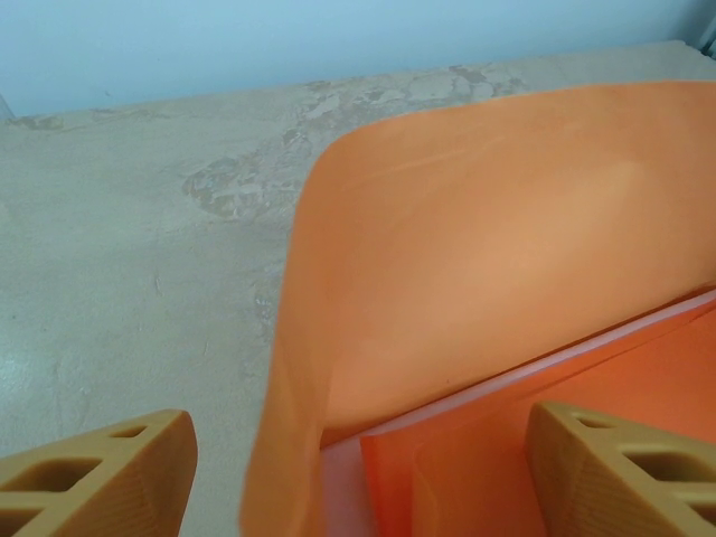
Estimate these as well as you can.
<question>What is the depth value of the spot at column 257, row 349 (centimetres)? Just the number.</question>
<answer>27.2</answer>
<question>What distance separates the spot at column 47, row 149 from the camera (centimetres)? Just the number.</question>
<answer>39.0</answer>
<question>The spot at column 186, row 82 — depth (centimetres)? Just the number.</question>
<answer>50.1</answer>
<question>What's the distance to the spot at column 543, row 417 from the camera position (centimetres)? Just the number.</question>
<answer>8.6</answer>
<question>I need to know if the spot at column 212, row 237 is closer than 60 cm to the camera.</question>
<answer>Yes.</answer>
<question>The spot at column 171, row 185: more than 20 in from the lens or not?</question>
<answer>No.</answer>
